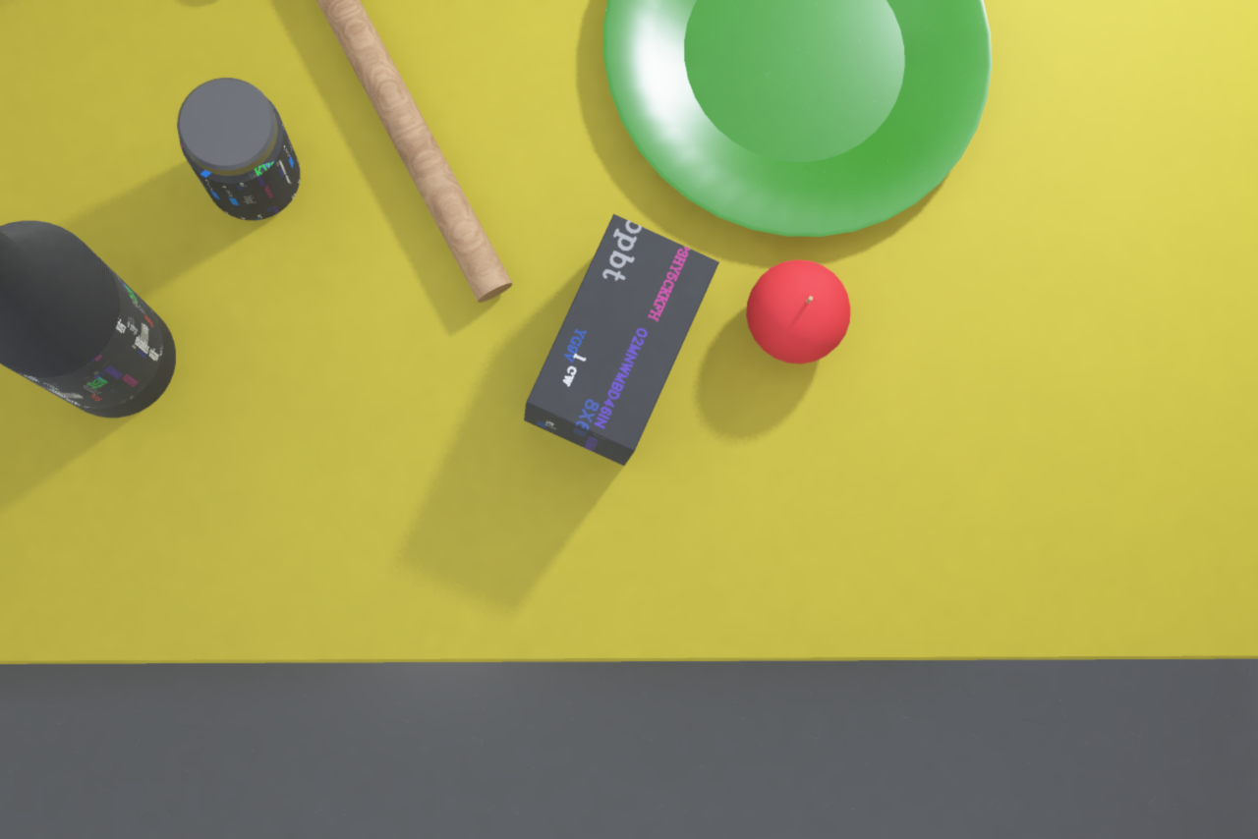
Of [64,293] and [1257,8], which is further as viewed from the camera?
[1257,8]

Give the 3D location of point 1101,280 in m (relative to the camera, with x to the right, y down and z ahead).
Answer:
(0.314, -0.092, 1.051)

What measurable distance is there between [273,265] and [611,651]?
326mm

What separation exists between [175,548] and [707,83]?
453mm

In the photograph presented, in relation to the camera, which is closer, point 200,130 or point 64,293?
point 64,293

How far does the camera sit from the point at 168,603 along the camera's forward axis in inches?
38.28

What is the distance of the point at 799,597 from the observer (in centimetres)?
100.5

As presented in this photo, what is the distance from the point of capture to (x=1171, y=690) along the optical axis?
175.3 cm

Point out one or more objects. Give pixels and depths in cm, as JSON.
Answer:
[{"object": "box", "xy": [619, 340], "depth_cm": 94.1}]

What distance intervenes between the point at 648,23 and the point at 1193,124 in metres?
0.377

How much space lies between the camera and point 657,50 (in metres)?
1.038

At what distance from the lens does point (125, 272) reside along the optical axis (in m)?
0.999

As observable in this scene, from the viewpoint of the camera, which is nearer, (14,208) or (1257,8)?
(14,208)

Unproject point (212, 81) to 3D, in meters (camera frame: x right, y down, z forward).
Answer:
(-0.240, -0.195, 0.911)

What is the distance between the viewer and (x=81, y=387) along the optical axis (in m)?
0.877

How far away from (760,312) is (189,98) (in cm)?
36.1

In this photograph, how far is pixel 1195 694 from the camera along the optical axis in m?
1.755

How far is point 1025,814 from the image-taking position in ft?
5.645
